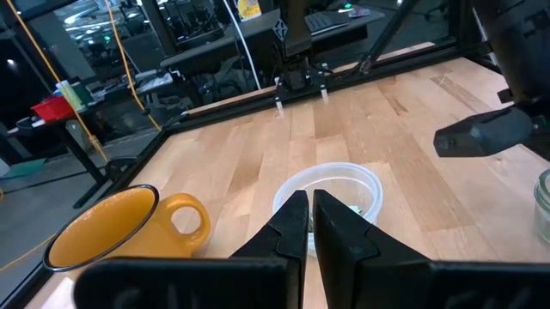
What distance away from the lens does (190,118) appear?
0.78 meters

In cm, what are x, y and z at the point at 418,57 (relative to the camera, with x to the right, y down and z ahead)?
(32.4, -23.0, 63.1)

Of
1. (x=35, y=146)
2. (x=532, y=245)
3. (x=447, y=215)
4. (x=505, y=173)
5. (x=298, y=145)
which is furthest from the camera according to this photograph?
(x=35, y=146)

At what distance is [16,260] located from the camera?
7.021 feet

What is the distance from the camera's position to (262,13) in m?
1.34

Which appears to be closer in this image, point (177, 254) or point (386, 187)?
point (177, 254)

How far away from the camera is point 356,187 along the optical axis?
0.976 feet

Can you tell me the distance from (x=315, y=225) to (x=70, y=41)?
4.27 meters

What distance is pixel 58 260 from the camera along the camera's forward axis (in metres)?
0.26

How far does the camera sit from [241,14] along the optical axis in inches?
51.75

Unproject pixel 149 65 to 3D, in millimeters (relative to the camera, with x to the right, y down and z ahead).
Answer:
(-1259, -907, 2730)

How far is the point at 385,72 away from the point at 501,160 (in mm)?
367

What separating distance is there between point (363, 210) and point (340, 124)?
0.24m

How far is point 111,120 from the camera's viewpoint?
339.0 cm

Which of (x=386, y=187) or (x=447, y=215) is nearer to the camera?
(x=447, y=215)

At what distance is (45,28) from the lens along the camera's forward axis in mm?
3211

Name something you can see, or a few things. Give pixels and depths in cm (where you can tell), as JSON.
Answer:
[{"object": "orange translucent cup", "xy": [103, 232], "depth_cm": 31.4}, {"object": "wider clear container", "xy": [369, 182]}]

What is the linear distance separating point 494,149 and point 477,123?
0.02 metres
